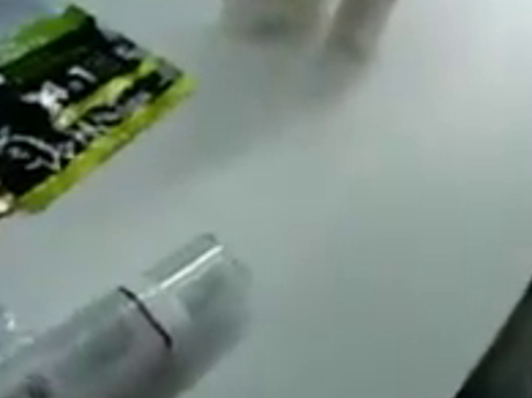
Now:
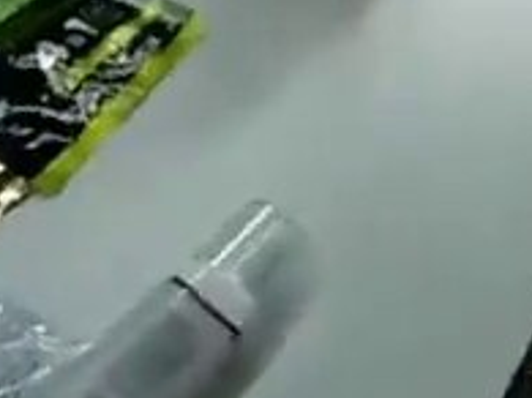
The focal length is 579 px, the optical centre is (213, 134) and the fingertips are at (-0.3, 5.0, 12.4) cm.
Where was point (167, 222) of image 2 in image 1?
[130, 245]
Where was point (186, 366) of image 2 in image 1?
[122, 361]
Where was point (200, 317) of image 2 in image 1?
[142, 325]
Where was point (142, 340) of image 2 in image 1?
[92, 338]
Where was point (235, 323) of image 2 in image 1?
[170, 334]
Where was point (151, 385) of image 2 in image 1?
[90, 371]
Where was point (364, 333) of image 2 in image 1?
[293, 365]
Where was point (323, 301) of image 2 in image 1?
[260, 331]
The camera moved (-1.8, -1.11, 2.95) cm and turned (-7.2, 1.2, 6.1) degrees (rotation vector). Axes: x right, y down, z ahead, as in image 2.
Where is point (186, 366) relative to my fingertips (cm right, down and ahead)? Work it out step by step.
In image 1: (122, 361)
Lens distortion: significant, but it mostly cancels in the depth
Without the rotation = (122, 361) rotated by (7.2, -1.2, -6.1) degrees = (133, 290)
Shift in y = 290 - 366 = -76 px
Pixels from centre = 290 - 134 = 156 px
Depth = (focal length · move down - pixels from centre · move ahead) / shift = (579 · (-1.11) - 156 · 2.95) / (-76) = (-642.69 - 460.2) / (-76) = -1102.89 / (-76) = 14.5 cm
Right of the camera ≈ -0.7 cm
Down from the camera ≈ 6.2 cm
From the fingertips = (right, down, depth) - fingertips = (-0.7, 6.2, 14.5) - (-0.3, 5.0, 12.4) = (-0.4, 1.2, 2.1) cm
Between the fingers? no
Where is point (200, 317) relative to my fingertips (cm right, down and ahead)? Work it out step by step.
In image 1: (142, 325)
Lens distortion: small
Without the rotation = (142, 325) rotated by (7.2, -1.2, -6.1) degrees = (149, 254)
Shift in y = 254 - 317 = -63 px
Pixels from centre = 254 - 134 = 120 px
Depth = (focal length · move down - pixels from centre · move ahead) / shift = (579 · (-1.11) - 120 · 2.95) / (-63) = (-642.69 - 354) / (-63) = -996.69 / (-63) = 15.8 cm
Right of the camera ≈ -0.4 cm
Down from the camera ≈ 5.2 cm
From the fingertips = (right, down, depth) - fingertips = (-0.4, 5.2, 15.8) - (-0.3, 5.0, 12.4) = (-0.1, 0.2, 3.4) cm
Between the fingers? no
